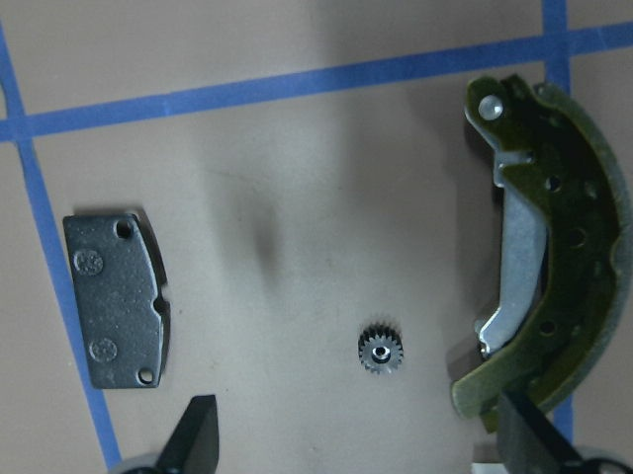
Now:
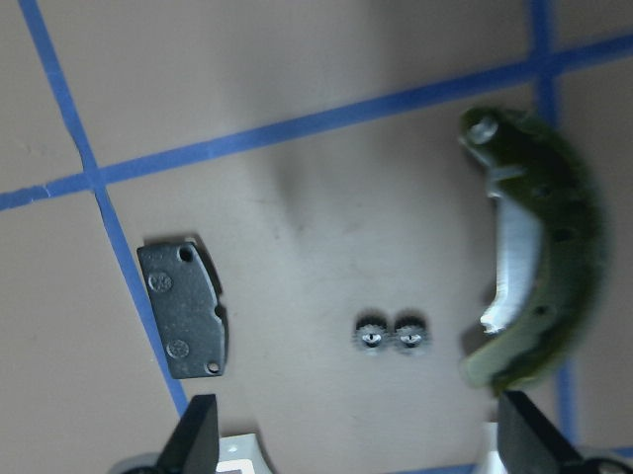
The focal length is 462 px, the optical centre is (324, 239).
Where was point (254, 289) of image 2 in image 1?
[206, 283]
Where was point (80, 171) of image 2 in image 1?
[3, 117]
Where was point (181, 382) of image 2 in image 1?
[104, 394]
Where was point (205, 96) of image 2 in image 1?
[167, 36]
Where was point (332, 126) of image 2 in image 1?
[318, 88]
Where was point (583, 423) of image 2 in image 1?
hidden
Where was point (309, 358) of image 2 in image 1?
[264, 372]
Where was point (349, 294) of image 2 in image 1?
[320, 296]
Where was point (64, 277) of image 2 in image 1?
out of view
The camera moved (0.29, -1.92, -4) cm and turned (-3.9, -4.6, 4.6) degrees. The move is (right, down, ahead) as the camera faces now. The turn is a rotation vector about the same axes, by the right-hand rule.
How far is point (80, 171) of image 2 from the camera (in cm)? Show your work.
Same point in image 1: (3, 117)
Lens distortion: small
Corrected for the turn = (3, 117) rotated by (3.9, 4.6, -4.6) degrees = (41, 114)
Shift in y = 114 - 171 = -57 px
Pixels from centre = 114 - 239 = -125 px
Depth = (focal length * move down - pixels from centre * move ahead) / shift = (462 * (-1.92) - (-125) * (-4)) / (-57) = (-887.04 - 500) / (-57) = -1387.04 / (-57) = 24.3 cm
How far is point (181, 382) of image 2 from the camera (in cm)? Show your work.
Same point in image 1: (104, 394)
Lens distortion: small
Corrected for the turn = (104, 394) rotated by (3.9, 4.6, -4.6) degrees = (163, 370)
Shift in x = 163 - 181 = -18 px
Pixels from centre = 163 - 324 = -161 px
Depth = (focal length * move right - pixels from centre * move ahead) / shift = (462 * 0.29 - (-161) * (-4)) / (-18) = (133.98 - 644) / (-18) = -510.02 / (-18) = 28.3 cm
